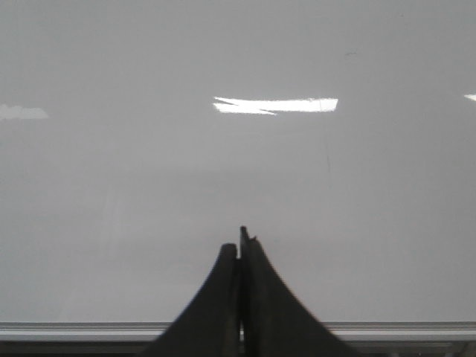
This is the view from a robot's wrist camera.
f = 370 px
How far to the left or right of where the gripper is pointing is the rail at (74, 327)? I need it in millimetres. 161 millimetres left
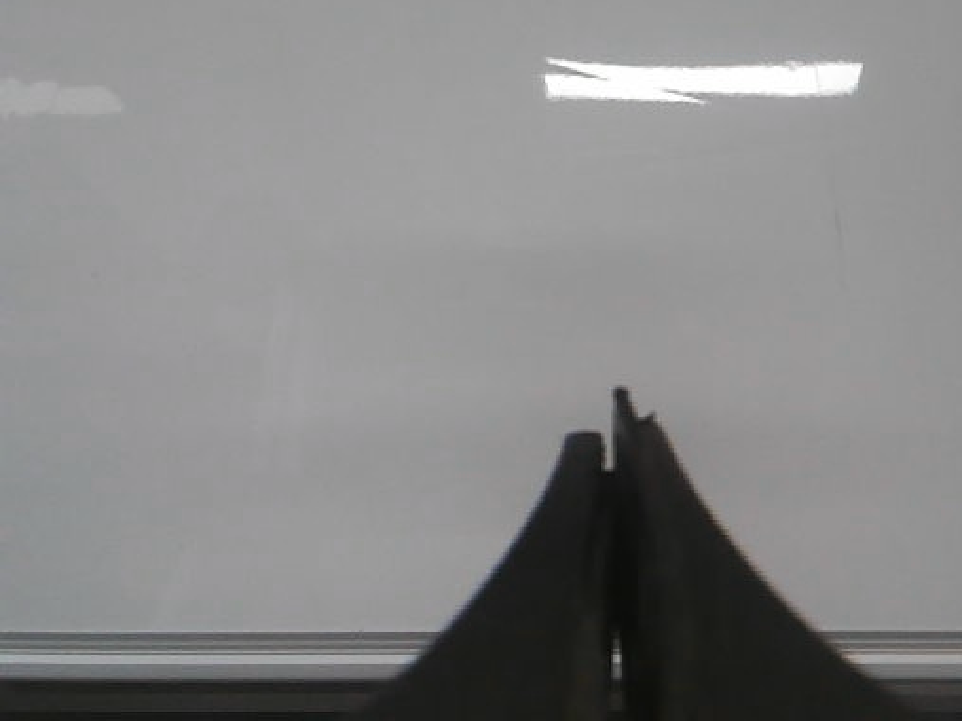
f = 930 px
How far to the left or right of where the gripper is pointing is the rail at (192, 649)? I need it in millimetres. 159 millimetres left
